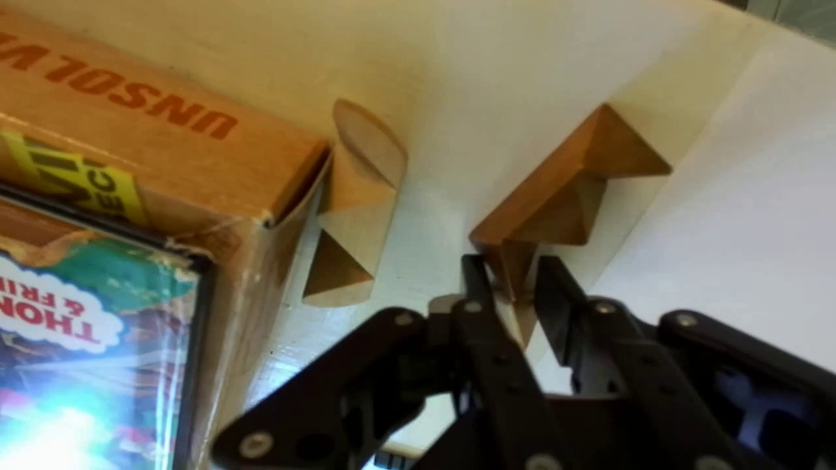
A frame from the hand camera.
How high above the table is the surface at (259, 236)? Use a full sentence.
Relative to the table, the height of the surface at (259, 236) is 5.3 centimetres.
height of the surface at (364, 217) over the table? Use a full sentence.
The surface at (364, 217) is 2.3 centimetres above the table.
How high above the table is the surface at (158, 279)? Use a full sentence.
Relative to the table, the height of the surface at (158, 279) is 6.2 centimetres.
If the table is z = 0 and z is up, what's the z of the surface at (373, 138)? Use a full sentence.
Relative to the table, the height of the surface at (373, 138) is 2.3 centimetres.
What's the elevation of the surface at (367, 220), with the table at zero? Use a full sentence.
Relative to the table, the height of the surface at (367, 220) is 2.3 centimetres.
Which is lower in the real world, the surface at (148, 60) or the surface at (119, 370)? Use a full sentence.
The one that's lower is the surface at (148, 60).
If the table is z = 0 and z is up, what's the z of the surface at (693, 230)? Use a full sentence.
Relative to the table, the height of the surface at (693, 230) is 0.0 centimetres.
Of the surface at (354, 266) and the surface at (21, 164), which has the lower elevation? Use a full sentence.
The one that's lower is the surface at (354, 266).
